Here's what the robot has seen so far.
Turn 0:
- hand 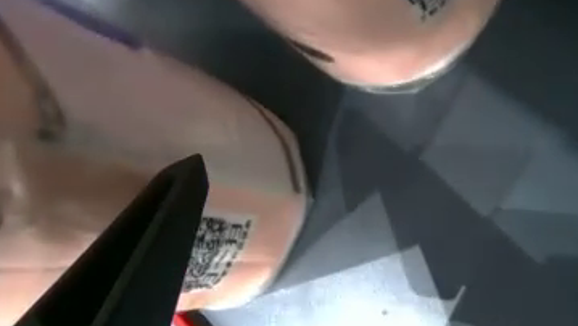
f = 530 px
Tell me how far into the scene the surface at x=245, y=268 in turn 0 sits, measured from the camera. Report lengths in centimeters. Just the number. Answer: 17.8
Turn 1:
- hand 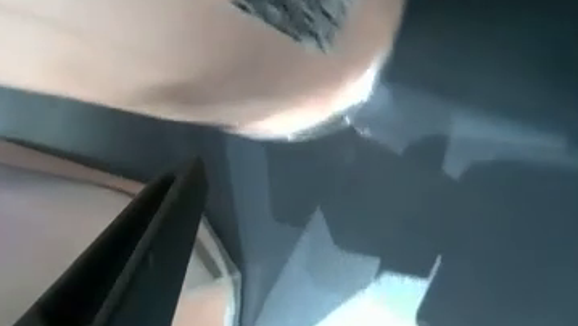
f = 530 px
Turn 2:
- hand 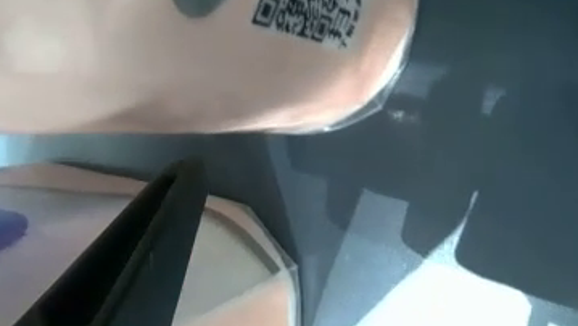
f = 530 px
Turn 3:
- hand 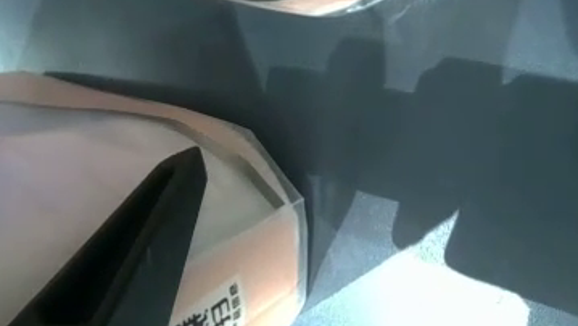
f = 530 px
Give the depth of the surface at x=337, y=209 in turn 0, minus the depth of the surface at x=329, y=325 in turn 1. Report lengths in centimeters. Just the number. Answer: 2.7
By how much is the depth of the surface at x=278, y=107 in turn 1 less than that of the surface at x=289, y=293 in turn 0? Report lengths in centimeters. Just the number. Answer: 6.2
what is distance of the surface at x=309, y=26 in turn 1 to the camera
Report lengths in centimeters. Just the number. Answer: 11.4
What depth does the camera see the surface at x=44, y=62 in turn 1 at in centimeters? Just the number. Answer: 8.2
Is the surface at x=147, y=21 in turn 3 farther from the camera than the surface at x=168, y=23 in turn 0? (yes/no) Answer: no
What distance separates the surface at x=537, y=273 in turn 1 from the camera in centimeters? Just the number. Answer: 12.7
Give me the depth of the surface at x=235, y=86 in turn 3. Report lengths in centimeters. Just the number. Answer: 17.9
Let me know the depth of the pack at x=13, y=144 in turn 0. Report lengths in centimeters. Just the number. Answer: 10.3
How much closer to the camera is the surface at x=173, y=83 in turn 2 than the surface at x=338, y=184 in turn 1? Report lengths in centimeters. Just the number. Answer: 6.5
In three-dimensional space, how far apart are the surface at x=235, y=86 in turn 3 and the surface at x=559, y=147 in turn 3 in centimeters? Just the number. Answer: 10.2
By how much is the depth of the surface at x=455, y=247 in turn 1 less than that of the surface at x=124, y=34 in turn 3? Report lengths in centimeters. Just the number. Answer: 6.4
